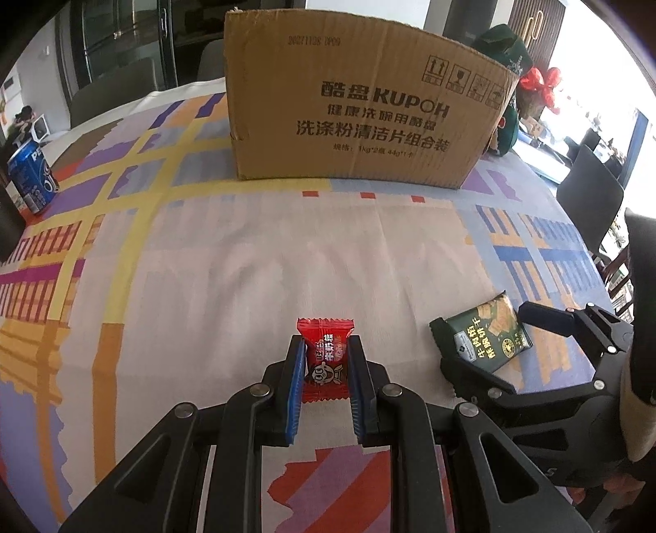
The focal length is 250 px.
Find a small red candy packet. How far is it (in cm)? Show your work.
Position in the image: (324, 335)
Edge pixels: (325, 318), (325, 399)
Span in pixels = 399 - 318 = 81 px
True span ≈ 3.7 cm
Depth = focal length × true span / span in pixels = 250 × 3.7 / 81 = 11.4 cm
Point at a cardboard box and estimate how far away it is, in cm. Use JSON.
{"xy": [331, 95], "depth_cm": 14.2}
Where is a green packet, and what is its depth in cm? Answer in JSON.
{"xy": [488, 333], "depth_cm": 13.9}
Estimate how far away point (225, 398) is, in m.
0.117
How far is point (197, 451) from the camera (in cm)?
5.4
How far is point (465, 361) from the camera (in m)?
0.124
